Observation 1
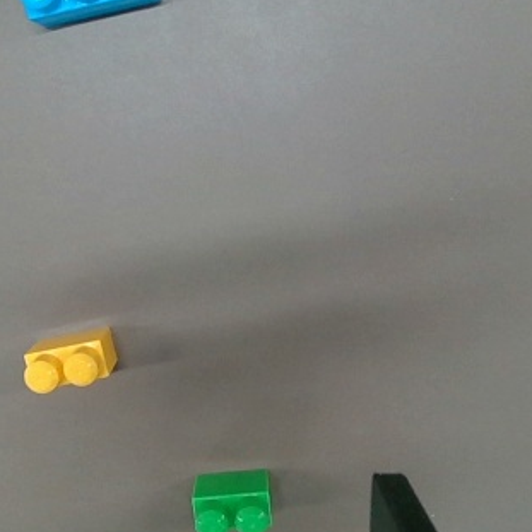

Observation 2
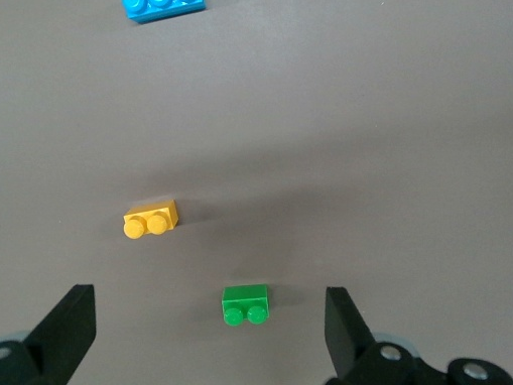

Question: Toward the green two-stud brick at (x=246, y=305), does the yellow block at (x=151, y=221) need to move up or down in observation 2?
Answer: Down.

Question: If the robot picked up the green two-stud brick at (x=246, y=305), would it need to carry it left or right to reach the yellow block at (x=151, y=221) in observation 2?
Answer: Left.

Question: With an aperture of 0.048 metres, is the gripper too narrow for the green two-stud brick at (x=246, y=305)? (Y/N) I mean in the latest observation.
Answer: Y.

